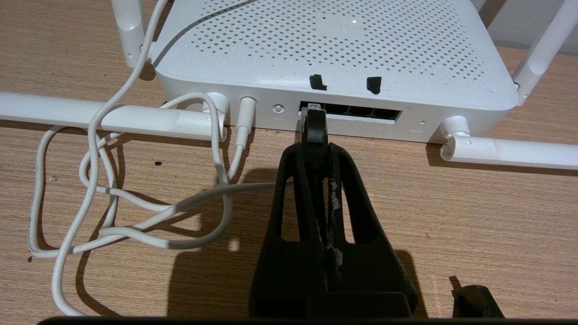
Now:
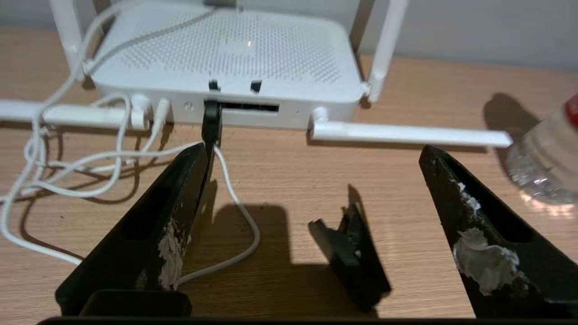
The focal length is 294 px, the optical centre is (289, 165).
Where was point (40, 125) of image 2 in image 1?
[97, 133]
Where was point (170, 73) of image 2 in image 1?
[257, 64]
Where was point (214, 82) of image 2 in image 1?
[317, 78]
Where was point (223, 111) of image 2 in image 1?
[326, 118]
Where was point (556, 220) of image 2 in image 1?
out of view
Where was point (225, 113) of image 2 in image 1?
[327, 120]
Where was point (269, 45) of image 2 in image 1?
[382, 26]
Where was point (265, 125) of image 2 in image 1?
[372, 135]
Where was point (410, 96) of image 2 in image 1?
[559, 97]
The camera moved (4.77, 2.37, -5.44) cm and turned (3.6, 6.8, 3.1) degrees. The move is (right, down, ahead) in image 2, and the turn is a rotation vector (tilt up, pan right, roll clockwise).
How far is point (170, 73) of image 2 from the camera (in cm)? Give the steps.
Match in image 1: (257, 64)
Lens distortion: small
Without the rotation = (257, 64) rotated by (-3.6, -6.8, -3.1) degrees = (217, 85)
Shift in x = 217 - 170 = 47 px
Pixels from centre = 217 - 289 = -72 px
Depth = (focal length × move right - pixels from centre × move ahead) / shift = (294 × 4.77 - (-72) × (-5.44)) / 47 = (1402.38 - 391.68) / 47 = 1010.7 / 47 = 21.5 cm
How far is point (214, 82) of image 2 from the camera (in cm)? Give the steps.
Match in image 1: (317, 78)
Lens distortion: small
Without the rotation = (317, 78) rotated by (-3.6, -6.8, -3.1) degrees = (278, 98)
Shift in x = 278 - 214 = 64 px
Pixels from centre = 278 - 289 = -11 px
Depth = (focal length × move right - pixels from centre × move ahead) / shift = (294 × 4.77 - (-11) × (-5.44)) / 64 = (1402.38 - 59.84) / 64 = 1342.54 / 64 = 21.0 cm
